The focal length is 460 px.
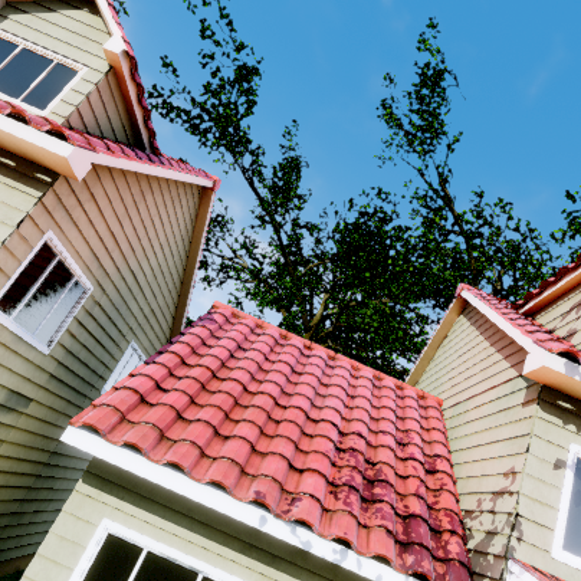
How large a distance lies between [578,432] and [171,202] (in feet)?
28.4

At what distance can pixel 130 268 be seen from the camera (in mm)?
9702

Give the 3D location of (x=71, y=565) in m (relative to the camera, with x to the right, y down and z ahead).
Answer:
(-2.55, 3.24, 5.42)

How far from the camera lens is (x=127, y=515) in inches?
224

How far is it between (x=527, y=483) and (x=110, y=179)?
7.49 meters

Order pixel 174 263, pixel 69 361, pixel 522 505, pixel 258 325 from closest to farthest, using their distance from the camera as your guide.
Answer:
pixel 522 505
pixel 69 361
pixel 258 325
pixel 174 263

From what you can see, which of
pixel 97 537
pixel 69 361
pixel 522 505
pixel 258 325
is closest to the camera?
pixel 522 505

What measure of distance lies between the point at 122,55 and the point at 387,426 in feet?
23.7

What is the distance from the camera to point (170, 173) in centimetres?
902

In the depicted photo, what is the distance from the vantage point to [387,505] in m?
5.98

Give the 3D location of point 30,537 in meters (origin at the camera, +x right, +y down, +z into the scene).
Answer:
(-5.75, 5.53, 10.40)

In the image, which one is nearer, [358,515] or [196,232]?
[358,515]

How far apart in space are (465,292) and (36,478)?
393 inches

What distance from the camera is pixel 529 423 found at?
18.7ft

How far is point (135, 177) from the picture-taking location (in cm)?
847

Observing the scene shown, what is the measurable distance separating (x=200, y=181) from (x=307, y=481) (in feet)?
23.4

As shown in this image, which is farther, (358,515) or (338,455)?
(338,455)

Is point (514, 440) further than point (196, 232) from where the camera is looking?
No

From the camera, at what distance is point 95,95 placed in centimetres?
734

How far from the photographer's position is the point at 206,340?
27.8 ft

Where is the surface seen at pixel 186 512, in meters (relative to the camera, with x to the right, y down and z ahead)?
(-1.29, 2.80, 5.73)

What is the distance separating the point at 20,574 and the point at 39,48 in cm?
1068

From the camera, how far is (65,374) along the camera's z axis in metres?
8.92
